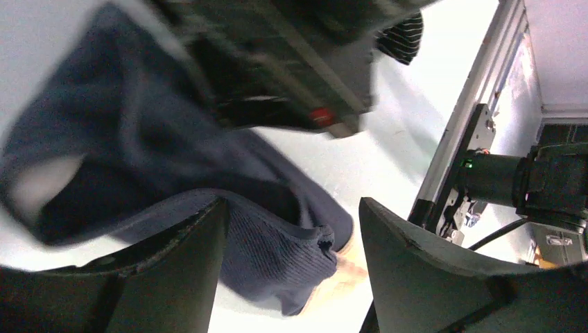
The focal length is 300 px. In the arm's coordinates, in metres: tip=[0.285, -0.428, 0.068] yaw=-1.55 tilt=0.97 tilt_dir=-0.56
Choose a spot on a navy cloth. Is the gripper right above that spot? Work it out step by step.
Navy cloth: pixel (115, 112)
Going straight down, the gripper lands at: (241, 189)
Offset right in the picture ≈ -0.067 m
Offset up in the picture ≈ 0.045 m
Picture right, in the arm's axes = (cos(yaw), sin(yaw)) = (cos(-1.55), sin(-1.55)) = (0.021, -1.000)
Picture up, in the arm's axes = (-sin(yaw), cos(yaw)) = (1.000, 0.021)
Move = offset right * picture right + offset up * picture up = -0.067 * (0.021, -1.000) + 0.045 * (1.000, 0.021) = (0.044, 0.068) m
New position = tip + move = (0.285, -0.428) + (0.044, 0.068) = (0.329, -0.360) m
Distance to move = sqrt(0.044^2 + 0.068^2) = 0.081 m
Lined up (within 0.02 m)? 0.081 >= 0.02, so no
